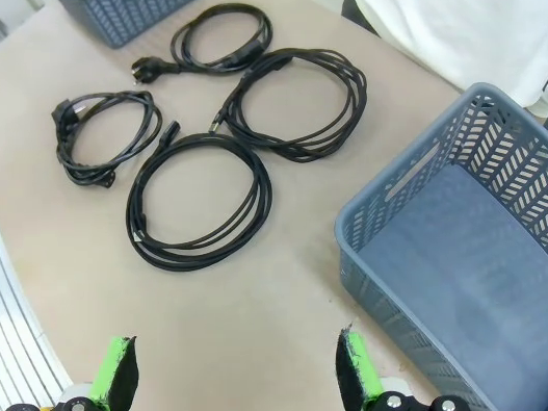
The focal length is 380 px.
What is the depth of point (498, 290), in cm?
32.7
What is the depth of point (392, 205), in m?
0.332
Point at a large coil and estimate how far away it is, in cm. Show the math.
Pixel: (200, 198)
Opposite edges: (155, 266), (238, 141)
Apparent span = √((238 − 155)² + (266 − 141)²) = 150 px
Real span ≈ 17.2 cm
Distance from the camera = focal length × real span ÷ apparent span = 380 × 17.2 ÷ 150 = 43.6 cm
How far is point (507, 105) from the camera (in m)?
0.264
